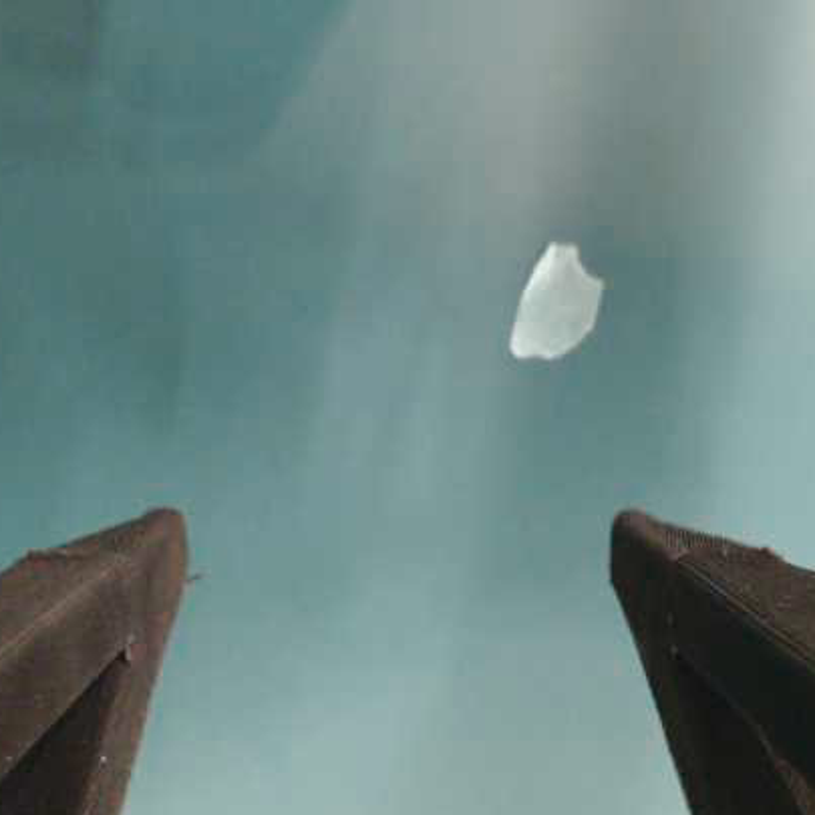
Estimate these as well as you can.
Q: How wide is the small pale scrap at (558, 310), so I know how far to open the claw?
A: 12 millimeters
